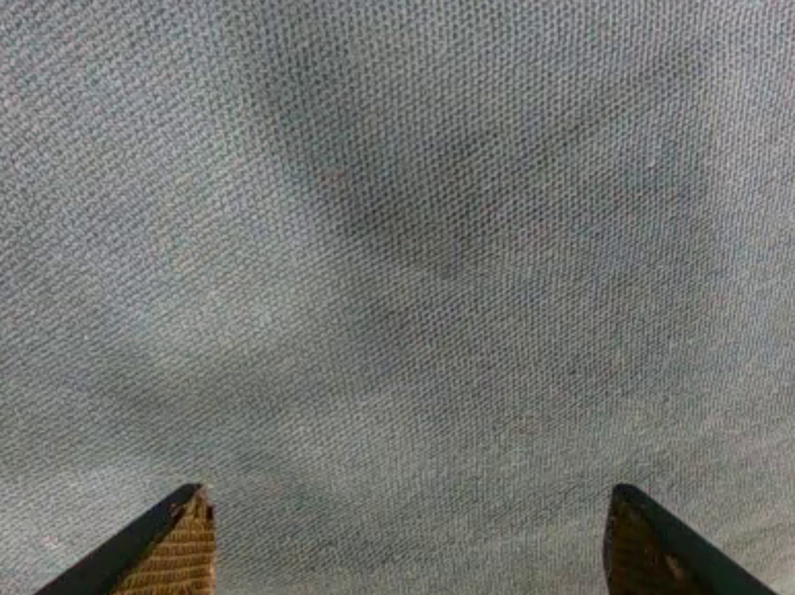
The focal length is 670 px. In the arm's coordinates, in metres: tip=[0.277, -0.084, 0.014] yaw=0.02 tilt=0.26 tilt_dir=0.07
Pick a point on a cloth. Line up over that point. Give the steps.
Cloth: at (406, 221)
Going straight down, the gripper lands at: (369, 406)
Error right in the image: about 0.006 m
Error up in the image: about 0.035 m
Image right, in the arm's axes = (cos(yaw), sin(yaw)) = (cos(0.02), sin(0.02)) = (1.000, 0.020)
Image up, in the arm's axes = (-sin(yaw), cos(yaw)) = (-0.020, 1.000)
Move = error right * image right + error up * image up = 0.006 * (1.000, 0.020) + 0.035 * (-0.020, 1.000) = (0.005, 0.035) m
Goal = tip + move = (0.277, -0.084) + (0.005, 0.035) = (0.282, -0.049) m
Length of the move = sqrt(0.005^2 + 0.035^2) = 0.035 m
Lined up already (within 0.02 m)? 0.035 >= 0.02, so no
